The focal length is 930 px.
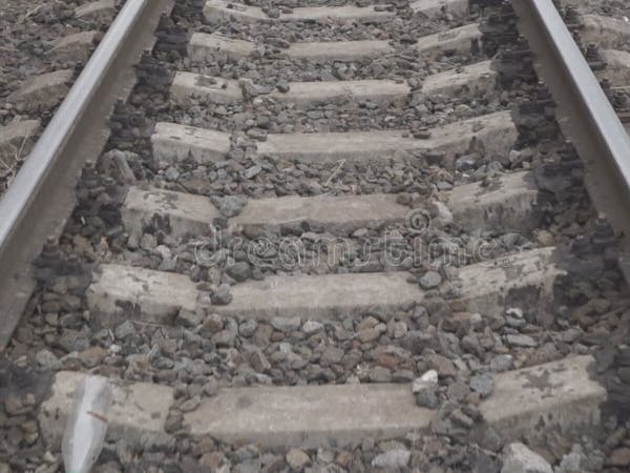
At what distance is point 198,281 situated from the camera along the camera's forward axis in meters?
3.15

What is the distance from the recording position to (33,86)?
179 inches

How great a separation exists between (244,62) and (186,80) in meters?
0.44

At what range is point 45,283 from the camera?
9.82ft

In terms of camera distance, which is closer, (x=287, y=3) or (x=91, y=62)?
(x=91, y=62)

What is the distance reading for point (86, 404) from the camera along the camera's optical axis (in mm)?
2580

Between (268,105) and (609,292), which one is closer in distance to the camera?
(609,292)

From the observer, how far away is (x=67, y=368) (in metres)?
2.75

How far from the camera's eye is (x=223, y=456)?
2.45m

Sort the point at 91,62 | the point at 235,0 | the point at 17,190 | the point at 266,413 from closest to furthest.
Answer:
the point at 266,413 → the point at 17,190 → the point at 91,62 → the point at 235,0

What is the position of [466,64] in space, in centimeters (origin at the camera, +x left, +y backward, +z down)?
(-77, -469, -87)

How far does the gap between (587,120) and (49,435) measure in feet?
7.28

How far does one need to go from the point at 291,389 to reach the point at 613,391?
0.88 m

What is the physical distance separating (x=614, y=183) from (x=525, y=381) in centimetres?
94

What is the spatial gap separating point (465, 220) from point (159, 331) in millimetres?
1197

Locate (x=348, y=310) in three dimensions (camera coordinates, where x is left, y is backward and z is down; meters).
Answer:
(-0.11, -2.97, 0.24)

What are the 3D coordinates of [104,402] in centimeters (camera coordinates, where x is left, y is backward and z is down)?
(58, -260, 46)

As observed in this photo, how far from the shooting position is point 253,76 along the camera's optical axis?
4.64 m

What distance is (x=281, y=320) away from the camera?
2952 mm

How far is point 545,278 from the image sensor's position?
292 cm

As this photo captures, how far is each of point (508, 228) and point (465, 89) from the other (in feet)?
3.89

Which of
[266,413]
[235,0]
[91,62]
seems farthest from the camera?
[235,0]
